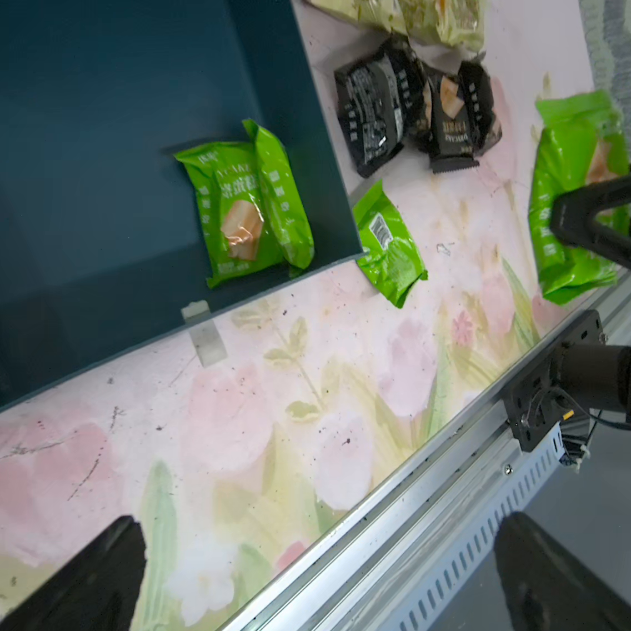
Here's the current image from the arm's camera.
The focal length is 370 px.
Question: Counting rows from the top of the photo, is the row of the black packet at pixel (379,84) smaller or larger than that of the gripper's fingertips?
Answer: Smaller

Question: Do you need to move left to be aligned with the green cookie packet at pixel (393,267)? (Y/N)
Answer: N

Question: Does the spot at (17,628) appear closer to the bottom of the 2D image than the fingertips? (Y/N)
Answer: Y

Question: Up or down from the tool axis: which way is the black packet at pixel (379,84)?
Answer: Up

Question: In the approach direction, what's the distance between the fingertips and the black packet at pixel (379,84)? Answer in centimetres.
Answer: 23.2 centimetres

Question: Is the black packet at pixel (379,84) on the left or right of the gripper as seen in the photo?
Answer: Right

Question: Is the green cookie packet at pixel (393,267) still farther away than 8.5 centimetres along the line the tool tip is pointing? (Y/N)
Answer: Y

